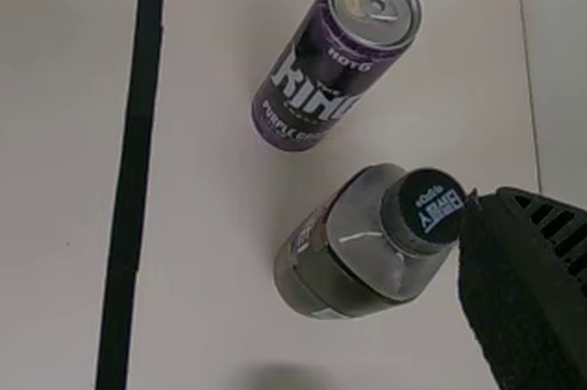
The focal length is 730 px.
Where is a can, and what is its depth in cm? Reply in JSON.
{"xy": [337, 54], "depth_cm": 39.6}
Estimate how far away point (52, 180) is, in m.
0.465
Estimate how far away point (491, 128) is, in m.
0.576
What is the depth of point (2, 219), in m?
0.448
